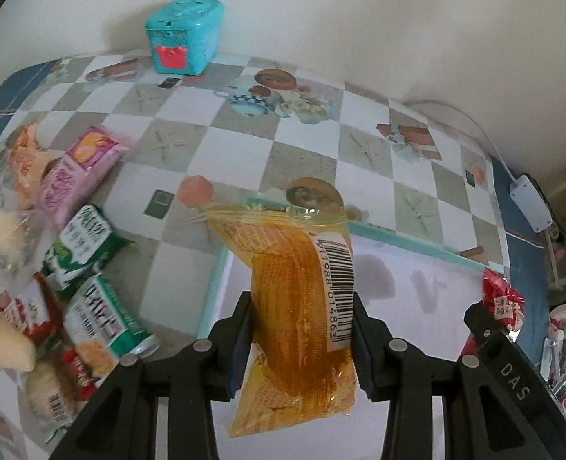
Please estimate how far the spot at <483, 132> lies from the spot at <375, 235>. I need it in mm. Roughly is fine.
approximately 325 millimetres
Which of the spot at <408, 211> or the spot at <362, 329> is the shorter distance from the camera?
the spot at <362, 329>
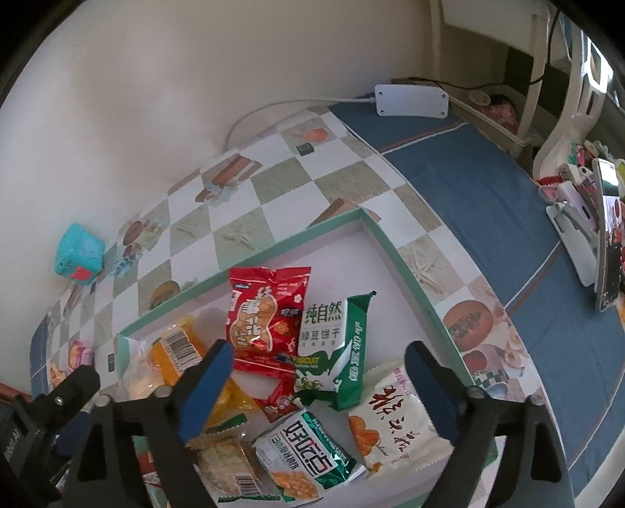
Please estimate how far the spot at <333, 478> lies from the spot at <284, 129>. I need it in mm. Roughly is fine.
approximately 406 millimetres
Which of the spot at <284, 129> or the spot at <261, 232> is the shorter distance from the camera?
the spot at <261, 232>
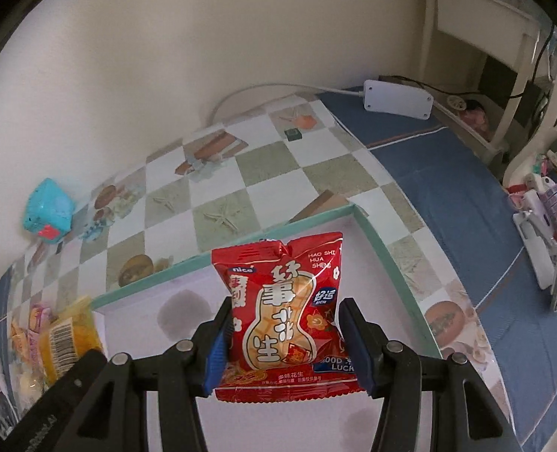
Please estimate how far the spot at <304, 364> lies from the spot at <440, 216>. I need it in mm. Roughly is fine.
approximately 213 millimetres
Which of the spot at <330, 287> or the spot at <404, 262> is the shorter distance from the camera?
the spot at <330, 287>
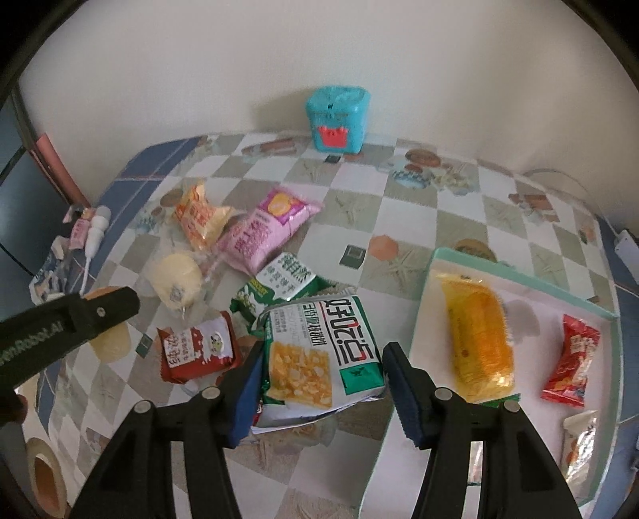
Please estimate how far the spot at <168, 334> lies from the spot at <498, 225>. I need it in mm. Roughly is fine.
approximately 383 millimetres
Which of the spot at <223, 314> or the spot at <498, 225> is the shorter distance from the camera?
the spot at <223, 314>
